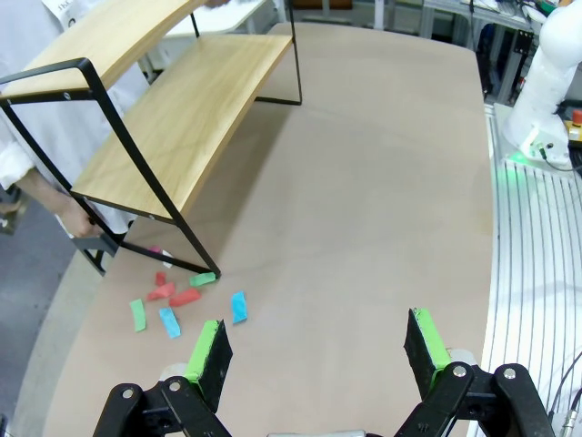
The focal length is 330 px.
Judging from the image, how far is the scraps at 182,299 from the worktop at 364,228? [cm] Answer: ~29.6 cm
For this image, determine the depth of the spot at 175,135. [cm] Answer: Maybe 41.5 cm.
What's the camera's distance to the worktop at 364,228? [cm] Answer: Roughly 49.9 cm.
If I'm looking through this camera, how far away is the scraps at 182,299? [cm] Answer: 46.5 cm, roughly.
